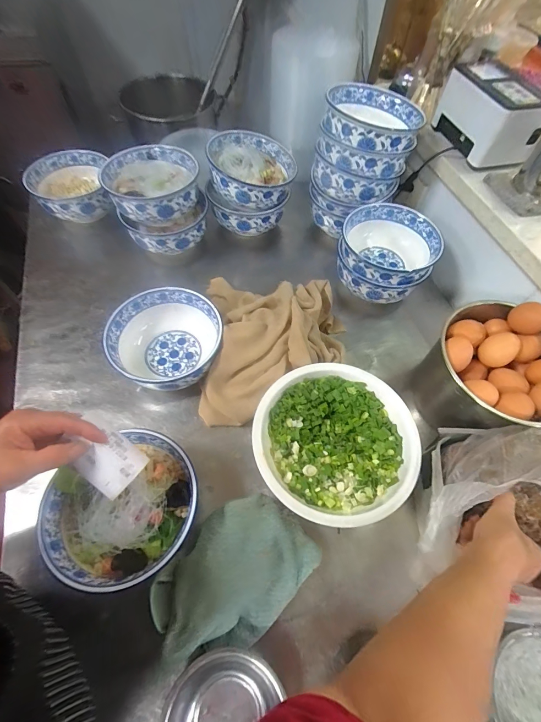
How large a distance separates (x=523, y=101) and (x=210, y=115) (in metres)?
0.927

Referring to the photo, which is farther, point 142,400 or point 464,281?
point 464,281

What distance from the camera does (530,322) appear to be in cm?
44.0

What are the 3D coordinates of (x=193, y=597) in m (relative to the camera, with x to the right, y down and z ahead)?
(-0.086, 0.266, 0.343)

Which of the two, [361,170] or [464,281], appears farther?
[464,281]

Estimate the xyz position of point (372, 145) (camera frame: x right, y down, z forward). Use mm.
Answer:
(163, -342, 530)

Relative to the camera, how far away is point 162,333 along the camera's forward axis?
55.2 cm

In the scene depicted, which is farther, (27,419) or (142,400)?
(142,400)

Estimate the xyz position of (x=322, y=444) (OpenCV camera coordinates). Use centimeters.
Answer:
(7.4, 12.2, 45.3)

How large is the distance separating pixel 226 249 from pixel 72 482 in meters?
0.530

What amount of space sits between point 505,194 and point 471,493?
0.477 m

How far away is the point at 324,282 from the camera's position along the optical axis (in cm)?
58.5

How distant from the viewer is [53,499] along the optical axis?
1.198ft

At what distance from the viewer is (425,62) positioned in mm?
602

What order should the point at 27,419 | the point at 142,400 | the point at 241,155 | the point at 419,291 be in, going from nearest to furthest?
the point at 27,419, the point at 142,400, the point at 241,155, the point at 419,291

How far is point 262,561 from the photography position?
357mm

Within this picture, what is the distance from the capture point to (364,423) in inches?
17.88

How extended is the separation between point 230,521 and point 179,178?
59.7 cm

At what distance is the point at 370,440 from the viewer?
446 mm

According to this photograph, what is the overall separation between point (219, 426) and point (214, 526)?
0.150 meters

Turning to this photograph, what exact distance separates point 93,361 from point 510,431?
2.028ft

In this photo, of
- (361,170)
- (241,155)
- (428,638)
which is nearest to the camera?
(428,638)

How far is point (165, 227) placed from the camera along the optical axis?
629 mm
